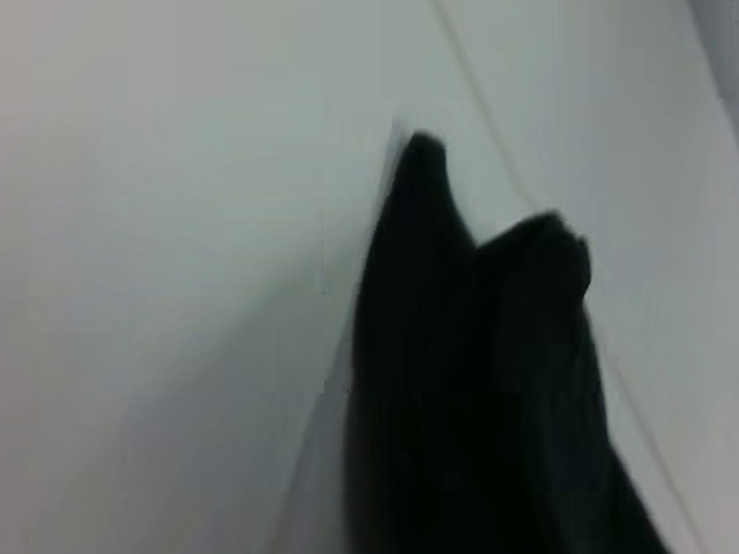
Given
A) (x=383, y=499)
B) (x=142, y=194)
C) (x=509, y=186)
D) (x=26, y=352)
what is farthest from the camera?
(x=509, y=186)

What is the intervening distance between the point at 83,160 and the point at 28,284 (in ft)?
0.095

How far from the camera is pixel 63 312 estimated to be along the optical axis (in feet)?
0.535

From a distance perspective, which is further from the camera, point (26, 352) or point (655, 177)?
point (655, 177)

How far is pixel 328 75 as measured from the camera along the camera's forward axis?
265 millimetres

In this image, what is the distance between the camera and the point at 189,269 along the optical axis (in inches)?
7.72

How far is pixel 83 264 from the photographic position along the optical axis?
0.169 metres

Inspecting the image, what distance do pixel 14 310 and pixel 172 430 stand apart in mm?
43

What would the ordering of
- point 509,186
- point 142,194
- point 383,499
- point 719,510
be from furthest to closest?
point 719,510 > point 509,186 > point 383,499 > point 142,194

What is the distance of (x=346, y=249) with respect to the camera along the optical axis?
0.257 meters

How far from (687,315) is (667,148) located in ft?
0.425

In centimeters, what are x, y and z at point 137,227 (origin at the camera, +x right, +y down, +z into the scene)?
(-4.6, -1.0, 18.4)

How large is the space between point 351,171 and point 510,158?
141 millimetres

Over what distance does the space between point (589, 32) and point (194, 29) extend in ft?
1.265

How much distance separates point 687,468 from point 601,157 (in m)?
0.188

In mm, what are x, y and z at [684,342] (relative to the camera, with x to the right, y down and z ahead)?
(200, 42, 614)

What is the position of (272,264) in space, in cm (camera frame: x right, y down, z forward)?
(-2.3, -0.3, 22.3)

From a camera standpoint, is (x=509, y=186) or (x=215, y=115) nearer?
(x=215, y=115)

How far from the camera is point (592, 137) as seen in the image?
1.685 feet

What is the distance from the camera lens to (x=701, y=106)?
0.865 m

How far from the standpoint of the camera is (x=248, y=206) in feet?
0.719

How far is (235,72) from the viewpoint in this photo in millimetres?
224

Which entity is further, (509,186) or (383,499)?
(509,186)
